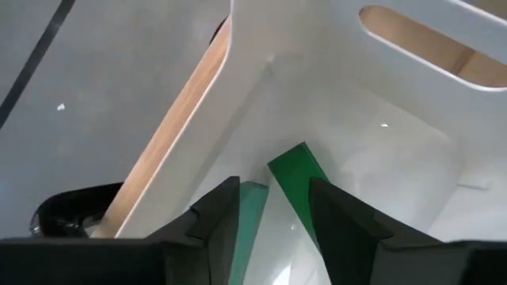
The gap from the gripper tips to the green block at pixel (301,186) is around 32 millimetres.
